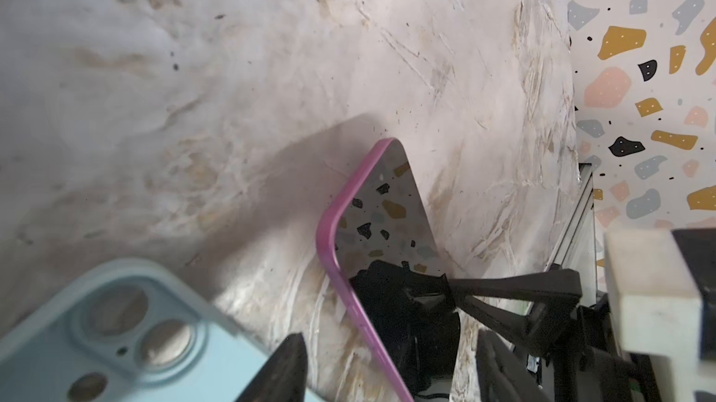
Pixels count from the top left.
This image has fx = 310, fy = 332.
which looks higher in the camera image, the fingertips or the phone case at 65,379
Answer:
The fingertips are higher in the camera image.
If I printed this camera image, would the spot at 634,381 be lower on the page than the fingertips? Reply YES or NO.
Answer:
YES.
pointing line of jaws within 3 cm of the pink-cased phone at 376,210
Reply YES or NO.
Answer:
YES.
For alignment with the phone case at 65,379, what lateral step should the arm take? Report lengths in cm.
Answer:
It comes to 8.8 cm left.
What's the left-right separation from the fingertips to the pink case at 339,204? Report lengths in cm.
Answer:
It's 2.1 cm left.
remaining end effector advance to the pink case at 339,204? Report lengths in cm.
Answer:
Looks like 4.7 cm.
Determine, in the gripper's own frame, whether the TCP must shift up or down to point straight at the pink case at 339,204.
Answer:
Go up.
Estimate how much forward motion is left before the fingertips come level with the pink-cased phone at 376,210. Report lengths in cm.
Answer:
Roughly 5.7 cm.
